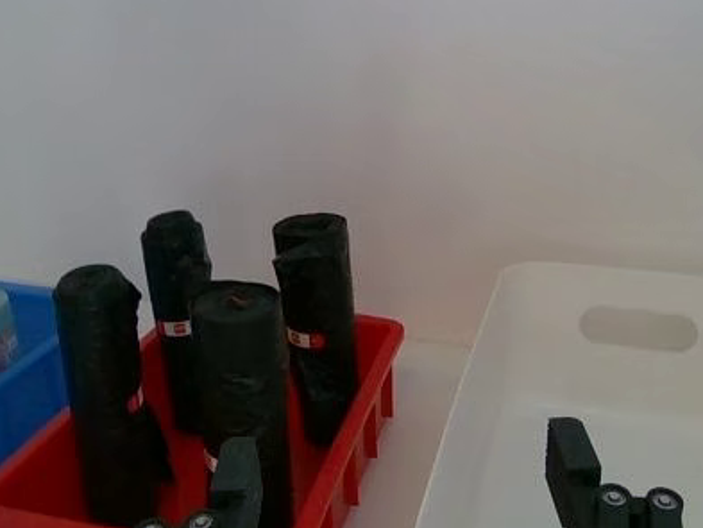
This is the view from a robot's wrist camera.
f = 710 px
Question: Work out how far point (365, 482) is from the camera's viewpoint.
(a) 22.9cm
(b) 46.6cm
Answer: (b)

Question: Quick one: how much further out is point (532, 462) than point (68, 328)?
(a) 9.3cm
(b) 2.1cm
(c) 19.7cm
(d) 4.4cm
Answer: (a)

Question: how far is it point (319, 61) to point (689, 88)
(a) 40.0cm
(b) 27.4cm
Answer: (b)

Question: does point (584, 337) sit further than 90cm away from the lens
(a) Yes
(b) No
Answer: (b)

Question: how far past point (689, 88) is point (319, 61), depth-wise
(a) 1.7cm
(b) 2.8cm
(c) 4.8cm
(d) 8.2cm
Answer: (d)

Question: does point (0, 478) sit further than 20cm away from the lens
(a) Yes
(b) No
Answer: (a)

